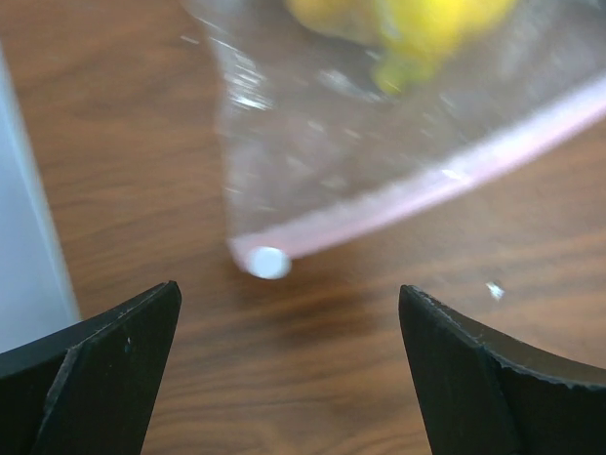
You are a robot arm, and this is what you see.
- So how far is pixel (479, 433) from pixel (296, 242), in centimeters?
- about 9.6 centimeters
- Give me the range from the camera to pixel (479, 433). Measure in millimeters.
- about 81 millimeters
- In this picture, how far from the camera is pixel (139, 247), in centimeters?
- about 20.4 centimeters
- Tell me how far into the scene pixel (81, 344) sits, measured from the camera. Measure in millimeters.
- about 87 millimeters
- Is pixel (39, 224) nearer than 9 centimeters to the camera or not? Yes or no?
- no
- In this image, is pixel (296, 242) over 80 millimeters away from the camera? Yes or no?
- yes
